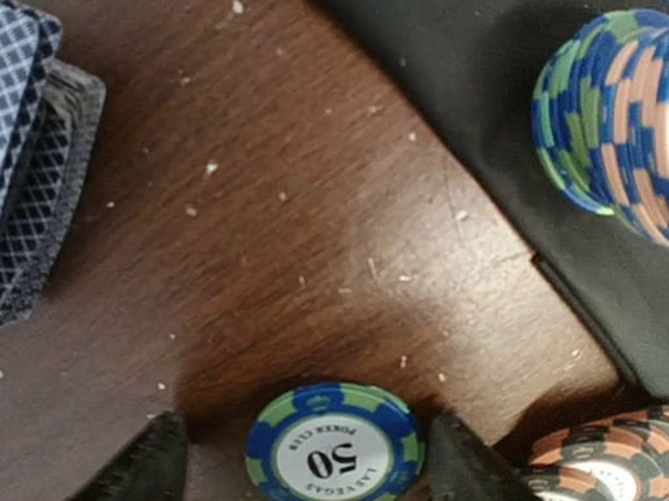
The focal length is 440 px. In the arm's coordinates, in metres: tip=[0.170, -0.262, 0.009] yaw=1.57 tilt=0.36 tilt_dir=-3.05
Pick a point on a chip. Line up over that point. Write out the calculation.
Chip: pixel (336, 448)
Where the gripper would land: (308, 437)
Error right in the image ~ 0.007 m
Error up in the image ~ 0.000 m
Image right, in the arm's axes = (cos(yaw), sin(yaw)) = (cos(1.57), sin(1.57)) = (0.001, 1.000)
Image up, in the arm's axes = (-sin(yaw), cos(yaw)) = (-1.000, 0.001)
Move = error right * image right + error up * image up = 0.007 * (0.001, 1.000) + 0.000 * (-1.000, 0.001) = (0.000, 0.007) m
New position = tip + move = (0.170, -0.262) + (0.000, 0.007) = (0.170, -0.255) m
Length of the move = sqrt(0.000**2 + 0.007**2) = 0.007 m
Lined up already (within 0.02 m)? 0.007 < 0.02, so yes
